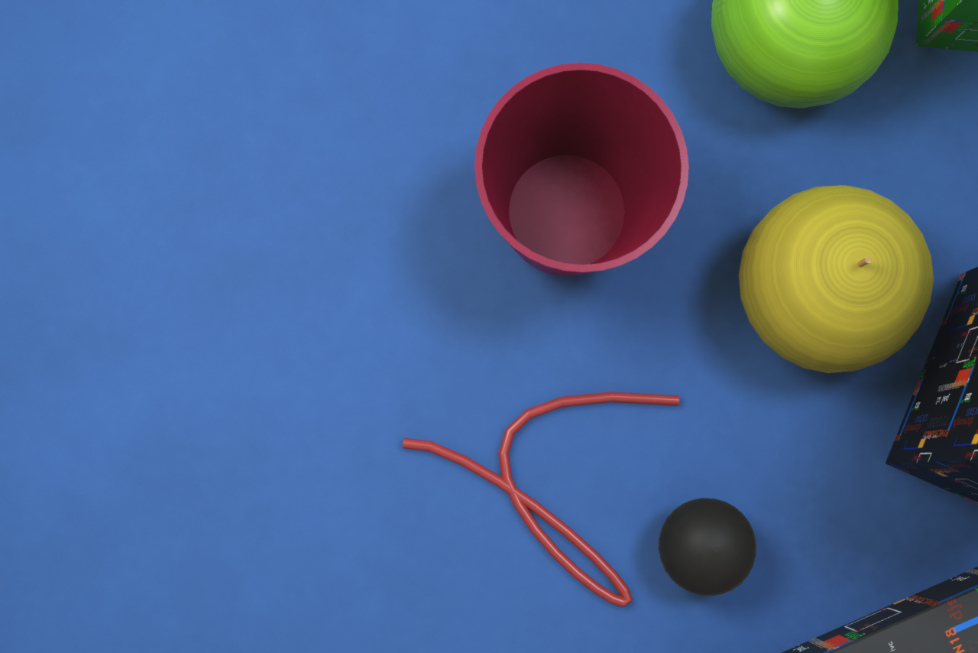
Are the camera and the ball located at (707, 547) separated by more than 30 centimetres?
Yes
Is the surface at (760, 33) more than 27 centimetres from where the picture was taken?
Yes
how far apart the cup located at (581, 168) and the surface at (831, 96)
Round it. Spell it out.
Twelve centimetres
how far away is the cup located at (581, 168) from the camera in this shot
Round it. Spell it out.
Fifty-nine centimetres
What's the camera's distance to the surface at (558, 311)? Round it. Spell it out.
Fifty-eight centimetres
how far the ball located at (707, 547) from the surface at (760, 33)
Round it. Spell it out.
Twenty-two centimetres
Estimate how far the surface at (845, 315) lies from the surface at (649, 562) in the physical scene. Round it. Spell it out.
Fifteen centimetres
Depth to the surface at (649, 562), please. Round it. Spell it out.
Fifty-seven centimetres
